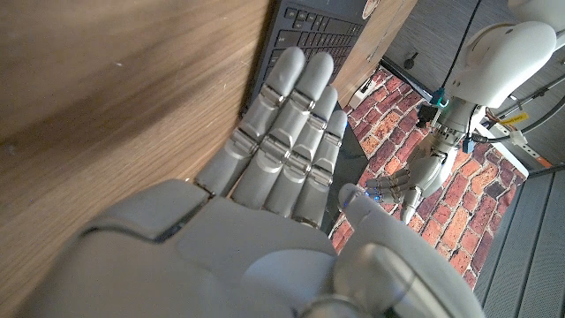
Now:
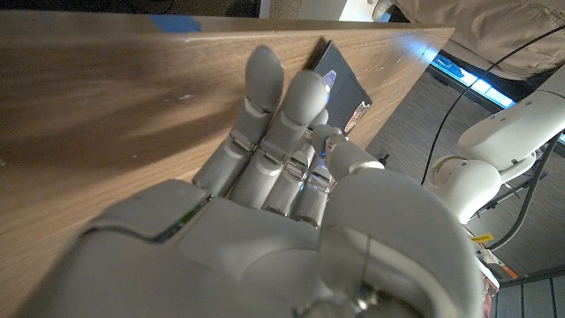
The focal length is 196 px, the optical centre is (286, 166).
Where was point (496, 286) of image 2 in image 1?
[525, 176]
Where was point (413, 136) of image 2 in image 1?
[452, 20]
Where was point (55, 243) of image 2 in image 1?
[86, 164]
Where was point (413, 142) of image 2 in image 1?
[451, 29]
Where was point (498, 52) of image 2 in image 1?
out of view
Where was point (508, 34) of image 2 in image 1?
out of view
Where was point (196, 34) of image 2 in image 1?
out of view
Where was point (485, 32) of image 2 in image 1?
out of view
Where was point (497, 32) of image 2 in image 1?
out of view
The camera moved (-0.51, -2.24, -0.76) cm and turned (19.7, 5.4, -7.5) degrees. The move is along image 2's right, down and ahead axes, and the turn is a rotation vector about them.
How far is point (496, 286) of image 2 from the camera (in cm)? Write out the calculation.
Match in image 1: (525, 176)
Lens distortion: small, but non-square pixels can throw off triangulation
Estimated depth ~ 95.0 cm
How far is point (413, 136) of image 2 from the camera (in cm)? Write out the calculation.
Match in image 1: (452, 20)
Lens distortion: small, but non-square pixels can throw off triangulation
Estimated depth ~ 185.5 cm
